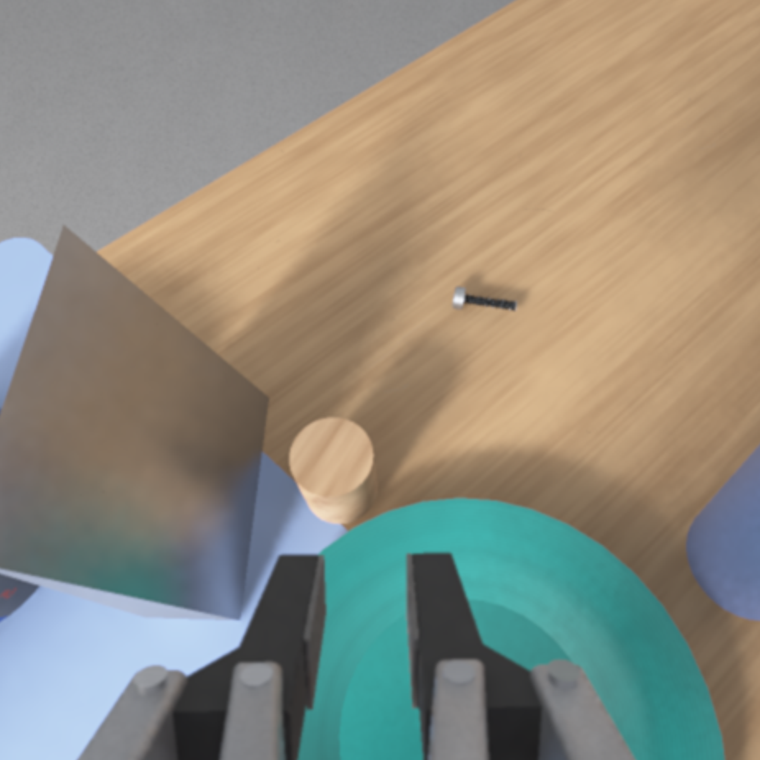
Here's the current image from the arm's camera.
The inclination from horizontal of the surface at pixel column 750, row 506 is 83°.
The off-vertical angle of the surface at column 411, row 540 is 63°.
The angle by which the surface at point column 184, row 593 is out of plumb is 18°.
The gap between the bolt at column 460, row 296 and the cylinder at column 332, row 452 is 9.1 centimetres.
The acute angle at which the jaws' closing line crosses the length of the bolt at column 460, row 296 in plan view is 12°.
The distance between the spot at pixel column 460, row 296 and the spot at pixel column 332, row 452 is 11.4 centimetres.
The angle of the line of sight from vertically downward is 27°.
